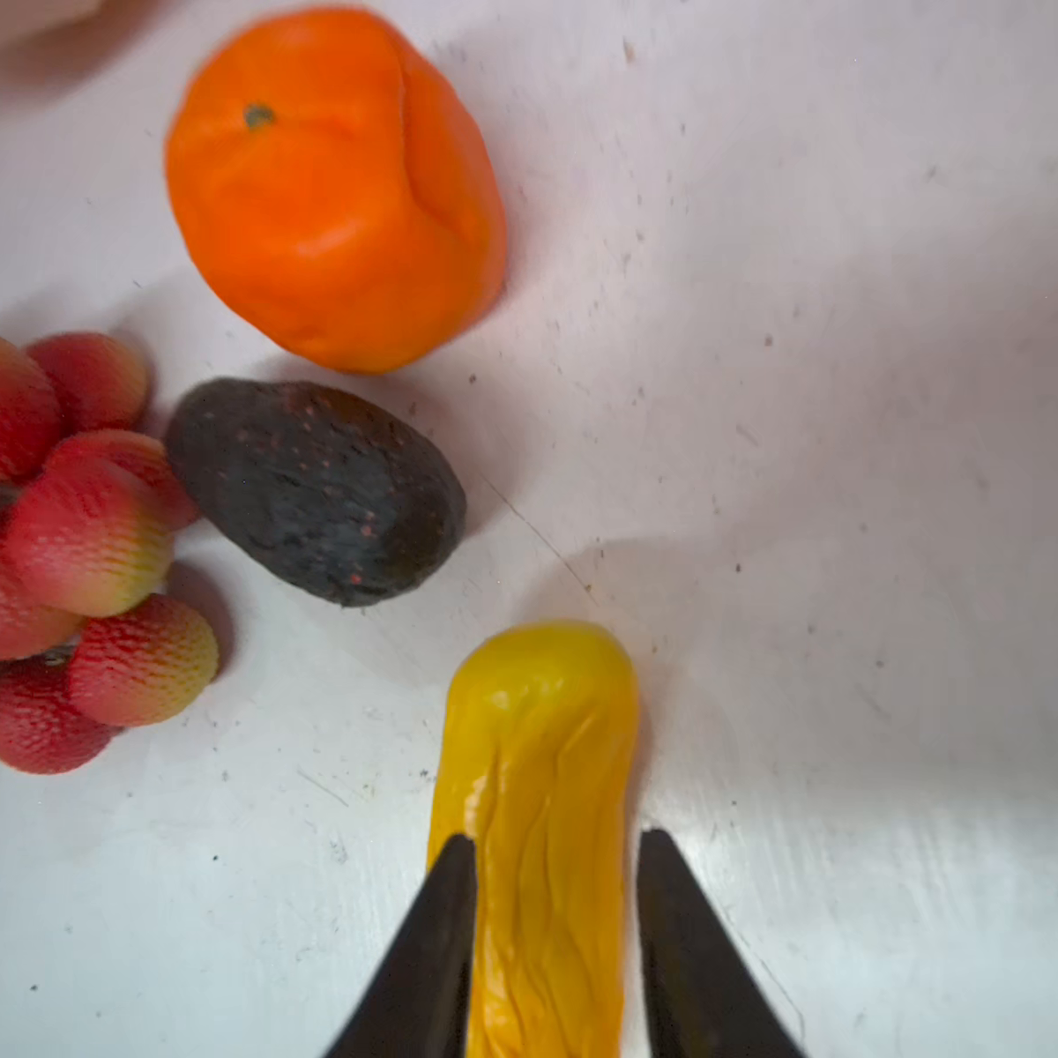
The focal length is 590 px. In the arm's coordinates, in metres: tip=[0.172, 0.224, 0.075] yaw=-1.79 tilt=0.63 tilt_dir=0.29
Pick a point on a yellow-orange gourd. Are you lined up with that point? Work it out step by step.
Yellow-orange gourd: pixel (542, 703)
Spot straight below the gripper: (606, 779)
Offset right in the picture ≈ -0.013 m
Offset up in the picture ≈ 0.017 m
Picture right, in the arm's axes = (cos(yaw), sin(yaw)) = (cos(-1.79), sin(-1.79)) = (-0.217, -0.976)
Picture up, in the arm's axes = (-sin(yaw), cos(yaw)) = (0.976, -0.217)
Move = offset right × picture right + offset up × picture up = -0.013 × (-0.217, -0.976) + 0.017 × (0.976, -0.217) = (0.019, 0.009) m
Target = tip + move = (0.172, 0.224) + (0.019, 0.009) = (0.191, 0.233) m
Distance to move = √(0.019² + 0.009²) = 0.021 m
Lined up (within 0.02 m)? 0.021 ≥ 0.02, so no
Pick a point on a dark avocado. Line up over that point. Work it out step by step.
Dark avocado: pixel (319, 482)
Spot straight below the gripper: (606, 779)
Offset right in the picture ≈ -0.062 m
Offset up in the picture ≈ 0.064 m
Picture right, in the arm's axes = (cos(yaw), sin(yaw)) = (cos(-1.79), sin(-1.79)) = (-0.217, -0.976)
Picture up, in the arm's axes = (-sin(yaw), cos(yaw)) = (0.976, -0.217)
Move = offset right × picture right + offset up × picture up = -0.062 × (-0.217, -0.976) + 0.064 × (0.976, -0.217) = (0.076, 0.047) m
Target = tip + move = (0.172, 0.224) + (0.076, 0.047) = (0.248, 0.271) m
Distance to move = √(0.076² + 0.047²) = 0.089 m
Lined up before moving (within 0.02 m)? 0.089 ≥ 0.02, so no
